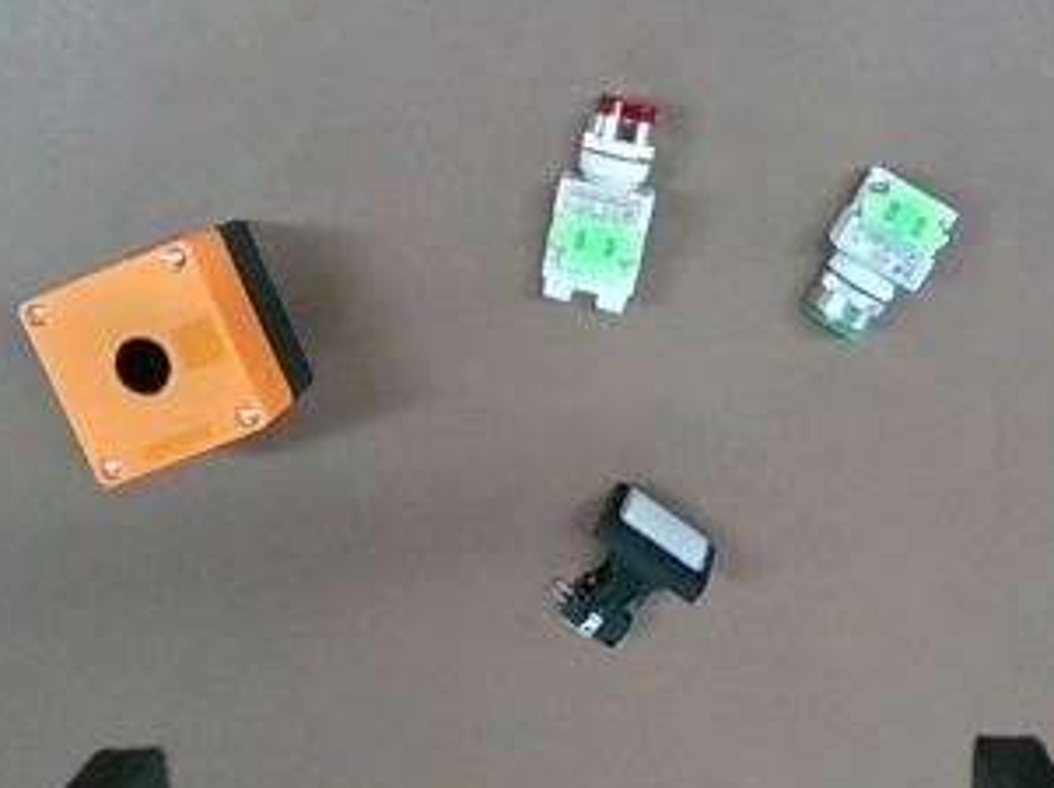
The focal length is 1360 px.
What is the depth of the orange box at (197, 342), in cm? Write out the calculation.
Physical span ≈ 8.8 cm
Edges: (61, 399), (281, 308)
Apparent span = √((281 - 61)² + (399 - 308)²) = 238 px
Distance = focal length · physical span / apparent span = 1360 · 8.8 / 238 = 50.3 cm
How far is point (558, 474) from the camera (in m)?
0.572
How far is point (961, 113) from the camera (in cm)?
54.2
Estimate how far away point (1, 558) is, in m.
0.585
